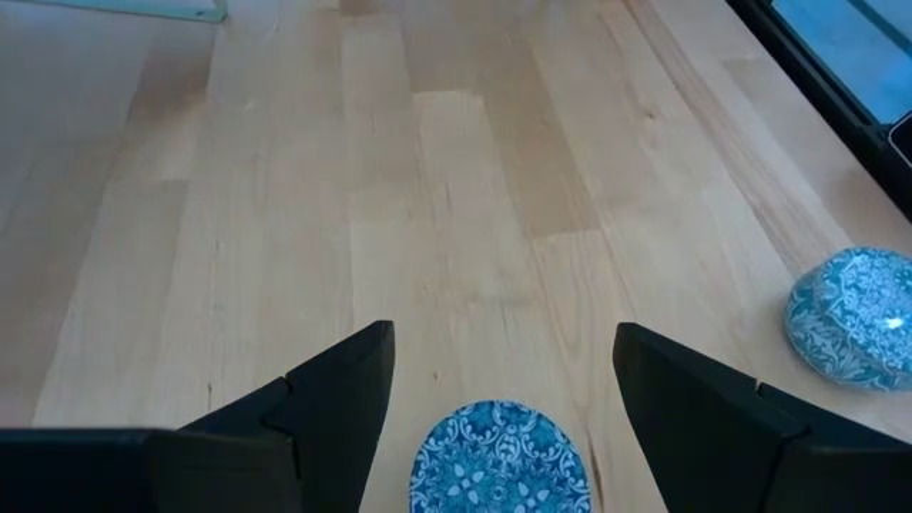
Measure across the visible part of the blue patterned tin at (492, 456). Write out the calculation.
Physical span ≈ 5.8 cm
Opposite edges: (416, 456), (579, 456)
Span in pixels = 579 - 416 = 163 px
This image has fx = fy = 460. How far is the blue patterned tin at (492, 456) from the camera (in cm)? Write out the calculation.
Distance = focal length · physical span / span in pixels = 460 · 5.8 / 163 = 16.4 cm
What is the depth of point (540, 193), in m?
0.281
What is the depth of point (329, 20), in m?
0.369
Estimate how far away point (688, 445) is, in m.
0.077
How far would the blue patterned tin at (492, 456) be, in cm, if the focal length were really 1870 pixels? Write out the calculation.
Distance = focal length · physical span / span in pixels = 1870 · 5.8 / 163 = 66.5 cm
